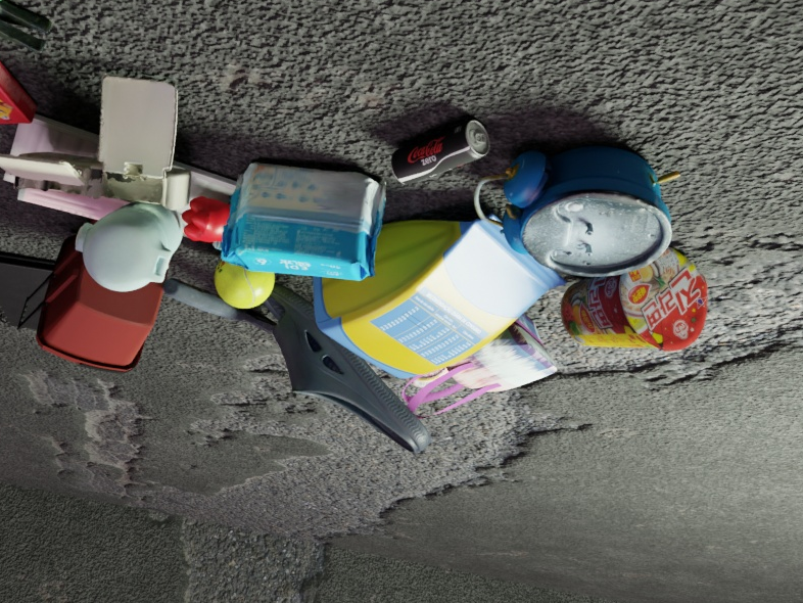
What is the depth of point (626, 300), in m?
0.861
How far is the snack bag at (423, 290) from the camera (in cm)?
93.6
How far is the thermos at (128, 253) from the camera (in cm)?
83.0
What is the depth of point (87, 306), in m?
0.971
